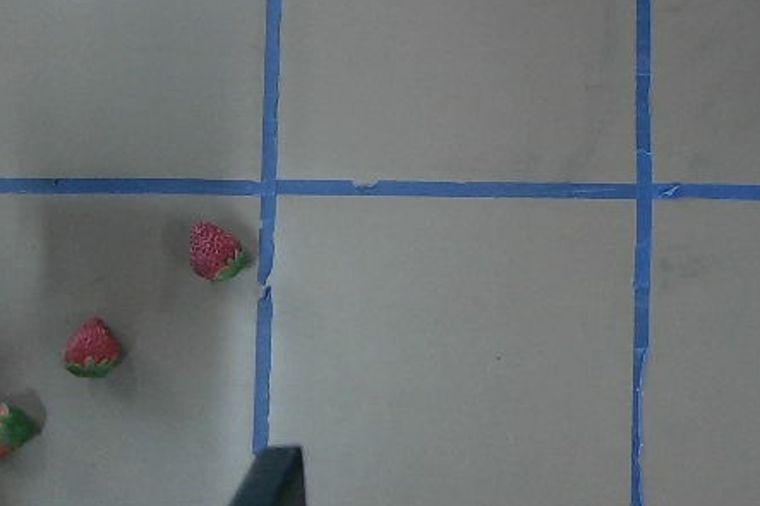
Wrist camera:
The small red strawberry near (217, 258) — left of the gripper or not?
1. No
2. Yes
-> 2
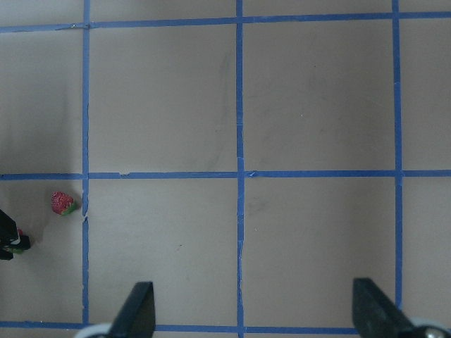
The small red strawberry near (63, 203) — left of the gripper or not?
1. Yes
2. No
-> 1
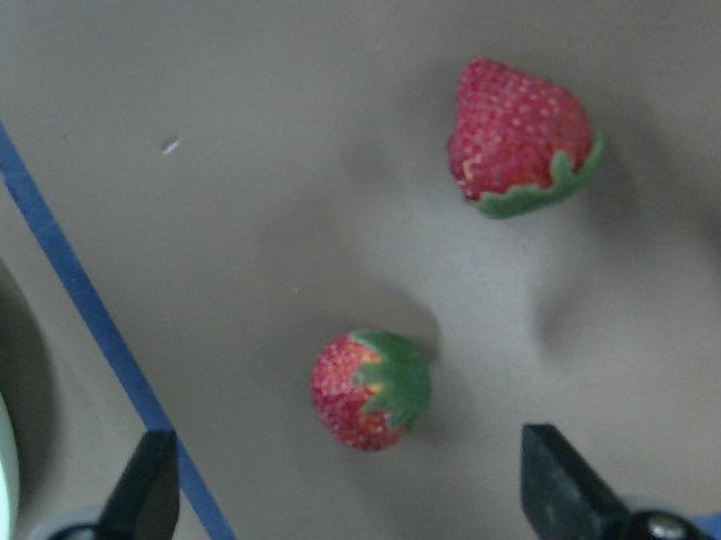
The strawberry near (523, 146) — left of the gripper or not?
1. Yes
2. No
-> 2
